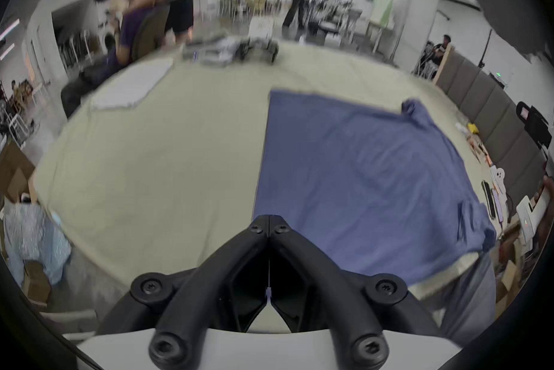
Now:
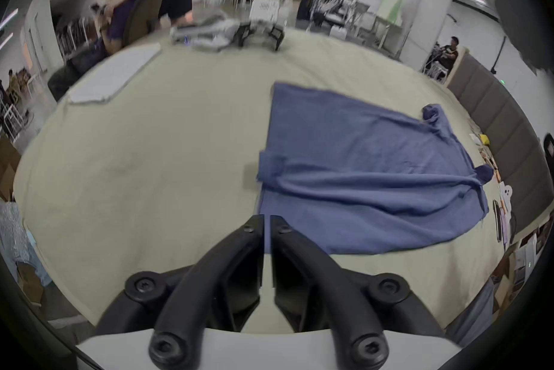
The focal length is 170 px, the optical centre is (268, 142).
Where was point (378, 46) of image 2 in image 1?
[372, 51]
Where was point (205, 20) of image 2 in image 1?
[210, 39]
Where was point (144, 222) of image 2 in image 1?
[181, 179]
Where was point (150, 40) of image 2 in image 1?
[160, 55]
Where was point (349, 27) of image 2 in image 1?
[344, 34]
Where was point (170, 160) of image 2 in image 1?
[198, 141]
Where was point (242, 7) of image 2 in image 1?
[239, 20]
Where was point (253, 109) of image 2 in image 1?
[254, 108]
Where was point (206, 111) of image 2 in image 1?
[220, 111]
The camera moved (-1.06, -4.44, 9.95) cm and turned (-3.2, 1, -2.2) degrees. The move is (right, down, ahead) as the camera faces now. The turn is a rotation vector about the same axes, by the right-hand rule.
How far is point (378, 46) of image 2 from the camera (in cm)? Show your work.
Match in image 1: (372, 51)
Lens distortion: too large to triangulate
Estimated depth ≈ 286.6 cm
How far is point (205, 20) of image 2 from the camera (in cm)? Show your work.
Match in image 1: (210, 39)
Lens distortion: too large to triangulate
Estimated depth ≈ 44.1 cm
